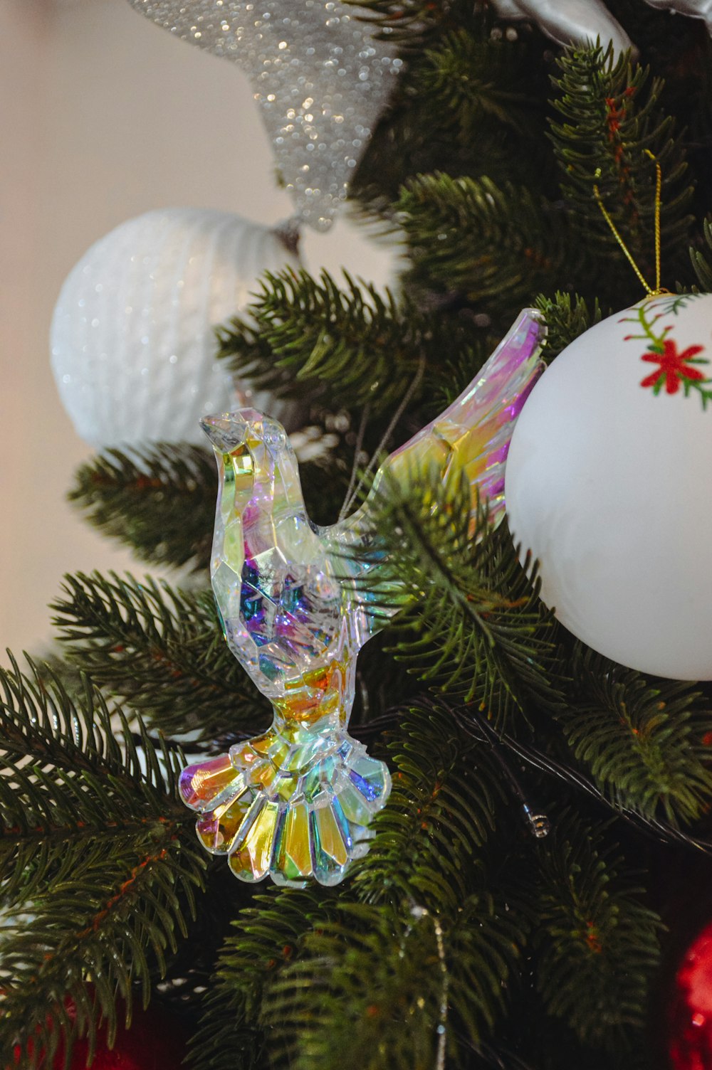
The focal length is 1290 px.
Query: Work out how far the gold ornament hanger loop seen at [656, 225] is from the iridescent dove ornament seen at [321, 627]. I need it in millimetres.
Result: approximately 118 mm
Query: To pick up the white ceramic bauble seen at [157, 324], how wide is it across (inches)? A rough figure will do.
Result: approximately 3 in
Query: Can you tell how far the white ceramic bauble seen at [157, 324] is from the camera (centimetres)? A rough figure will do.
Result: approximately 38 cm
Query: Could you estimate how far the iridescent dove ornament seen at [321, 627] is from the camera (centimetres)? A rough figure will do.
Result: approximately 28 cm
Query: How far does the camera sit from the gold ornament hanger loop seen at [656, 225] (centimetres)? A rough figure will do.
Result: approximately 29 cm
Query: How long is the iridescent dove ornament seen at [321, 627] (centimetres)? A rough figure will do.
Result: approximately 14 cm
